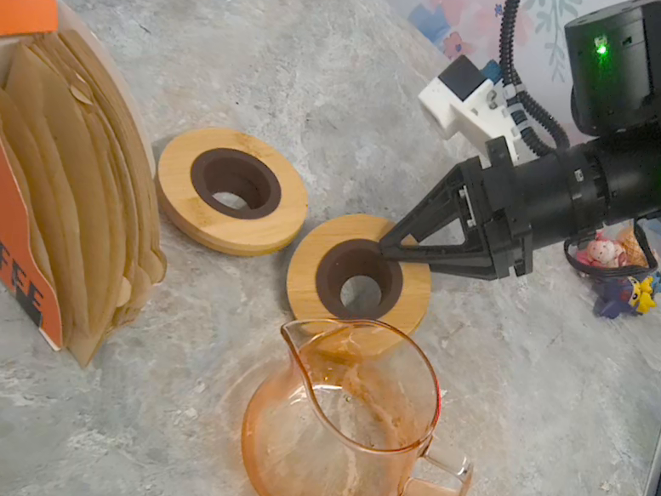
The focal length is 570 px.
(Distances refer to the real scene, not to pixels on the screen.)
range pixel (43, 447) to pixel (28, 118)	0.151 metres
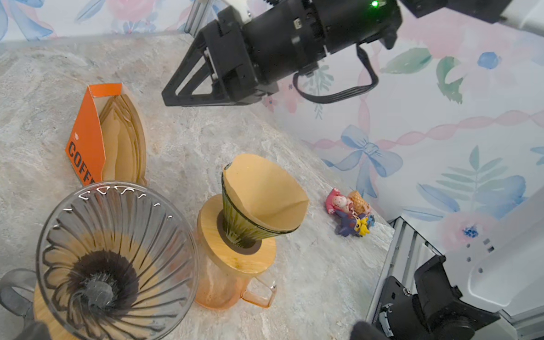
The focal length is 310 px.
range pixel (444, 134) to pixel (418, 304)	0.356 metres
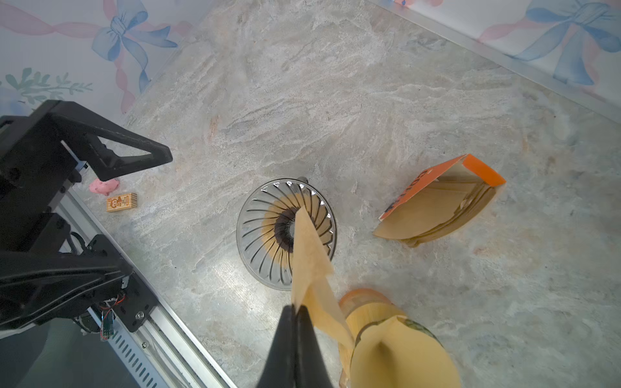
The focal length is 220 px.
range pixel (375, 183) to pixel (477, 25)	0.342 metres
